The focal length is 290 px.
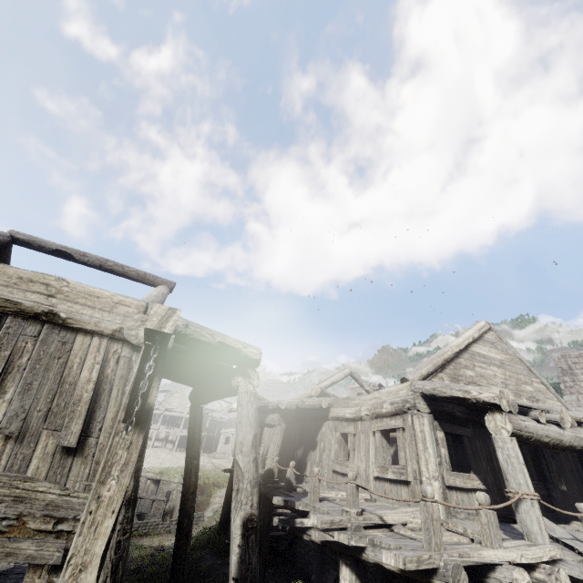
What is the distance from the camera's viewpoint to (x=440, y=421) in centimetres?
814

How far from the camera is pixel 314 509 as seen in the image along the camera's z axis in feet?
22.4

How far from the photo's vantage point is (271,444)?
411 inches

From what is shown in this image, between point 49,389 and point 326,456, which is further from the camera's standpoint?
point 326,456

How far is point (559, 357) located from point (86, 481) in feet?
93.8

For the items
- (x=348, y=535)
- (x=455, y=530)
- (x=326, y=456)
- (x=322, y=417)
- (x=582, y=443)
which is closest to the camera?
(x=348, y=535)

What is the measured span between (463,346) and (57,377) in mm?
11045

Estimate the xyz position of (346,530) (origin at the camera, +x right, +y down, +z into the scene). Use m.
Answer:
(1.06, 4.61, 5.62)

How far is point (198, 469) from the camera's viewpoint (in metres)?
8.72

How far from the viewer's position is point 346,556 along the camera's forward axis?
559cm

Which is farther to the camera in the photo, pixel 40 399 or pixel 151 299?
pixel 151 299

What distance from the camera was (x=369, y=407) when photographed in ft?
31.4

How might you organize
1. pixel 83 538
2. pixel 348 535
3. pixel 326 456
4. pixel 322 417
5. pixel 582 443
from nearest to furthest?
1. pixel 83 538
2. pixel 348 535
3. pixel 582 443
4. pixel 326 456
5. pixel 322 417

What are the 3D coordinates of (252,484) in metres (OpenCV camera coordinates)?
(-0.67, 3.35, 5.07)

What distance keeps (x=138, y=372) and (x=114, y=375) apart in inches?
113

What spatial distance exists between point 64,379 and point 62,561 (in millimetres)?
2310

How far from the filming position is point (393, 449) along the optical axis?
65.5 ft

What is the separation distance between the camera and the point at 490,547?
4395 millimetres

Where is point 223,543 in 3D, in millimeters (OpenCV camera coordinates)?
(-2550, 9464, 10953)

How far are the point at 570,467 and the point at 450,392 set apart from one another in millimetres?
7111

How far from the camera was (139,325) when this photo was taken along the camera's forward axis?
5230mm

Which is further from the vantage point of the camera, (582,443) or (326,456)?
(326,456)

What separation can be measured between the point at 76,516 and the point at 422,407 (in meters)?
7.54
